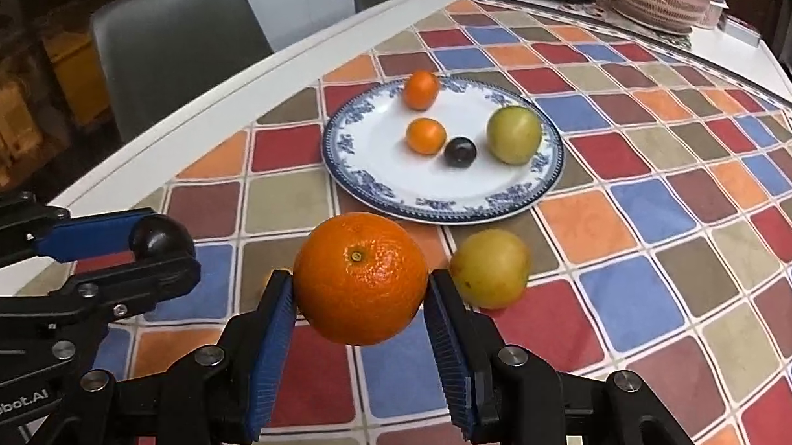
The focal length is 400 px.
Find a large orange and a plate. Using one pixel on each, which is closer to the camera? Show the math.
Large orange: at (359, 269), depth ≈ 10.3 cm
Plate: at (370, 161), depth ≈ 34.8 cm
Comparison: 10.3 < 34.8
Closer to the camera: large orange
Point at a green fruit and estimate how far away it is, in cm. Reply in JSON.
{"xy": [489, 266], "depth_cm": 21.2}
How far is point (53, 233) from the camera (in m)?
0.13
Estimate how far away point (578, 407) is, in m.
0.06
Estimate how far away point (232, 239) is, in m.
0.30
